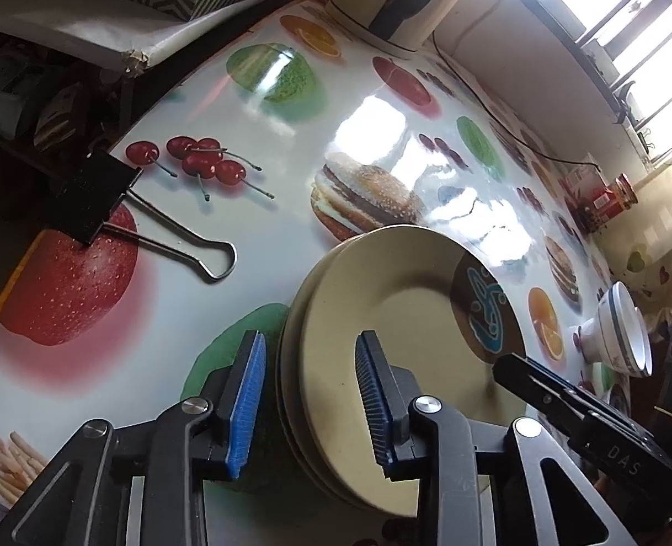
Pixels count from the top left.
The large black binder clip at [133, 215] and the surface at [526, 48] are 71.9 cm apart.
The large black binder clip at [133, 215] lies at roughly 13.9 cm from the camera.
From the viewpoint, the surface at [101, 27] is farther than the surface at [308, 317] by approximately 4.5 cm.
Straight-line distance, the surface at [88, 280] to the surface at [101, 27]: 22.1 cm.
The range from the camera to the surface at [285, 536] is 11.6 cm.
